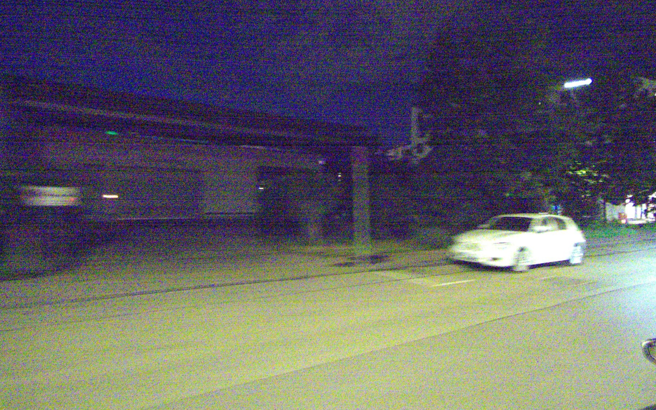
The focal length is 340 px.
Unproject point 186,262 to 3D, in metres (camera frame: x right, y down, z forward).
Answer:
(-3.26, 1.29, 7.82)

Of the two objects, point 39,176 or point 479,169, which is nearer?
point 39,176

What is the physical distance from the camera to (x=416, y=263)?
8.76m

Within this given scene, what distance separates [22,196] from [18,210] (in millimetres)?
335

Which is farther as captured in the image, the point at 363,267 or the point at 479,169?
the point at 479,169

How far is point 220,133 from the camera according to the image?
1802cm

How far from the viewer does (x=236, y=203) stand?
1957cm

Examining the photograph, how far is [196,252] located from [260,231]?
4033 millimetres

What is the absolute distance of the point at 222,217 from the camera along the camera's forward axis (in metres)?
17.9

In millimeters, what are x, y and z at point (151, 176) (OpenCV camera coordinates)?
(-9203, -1445, 17695)

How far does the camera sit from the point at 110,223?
14.0 meters

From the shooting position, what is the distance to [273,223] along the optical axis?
43.1 ft

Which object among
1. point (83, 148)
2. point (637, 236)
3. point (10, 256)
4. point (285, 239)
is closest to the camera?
point (10, 256)

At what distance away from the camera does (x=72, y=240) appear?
31.2 feet

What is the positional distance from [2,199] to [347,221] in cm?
1341

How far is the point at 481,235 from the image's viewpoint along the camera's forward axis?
27.9 ft

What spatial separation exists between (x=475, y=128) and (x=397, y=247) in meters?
6.58

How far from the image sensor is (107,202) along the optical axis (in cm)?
1635

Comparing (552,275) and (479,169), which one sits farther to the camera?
(479,169)

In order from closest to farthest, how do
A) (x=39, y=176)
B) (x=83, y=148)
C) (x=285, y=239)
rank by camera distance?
(x=39, y=176), (x=285, y=239), (x=83, y=148)

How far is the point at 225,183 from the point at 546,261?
51.2 feet

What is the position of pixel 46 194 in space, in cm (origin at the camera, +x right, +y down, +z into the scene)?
(-620, -22, 750)

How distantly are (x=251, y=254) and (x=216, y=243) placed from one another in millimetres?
2167
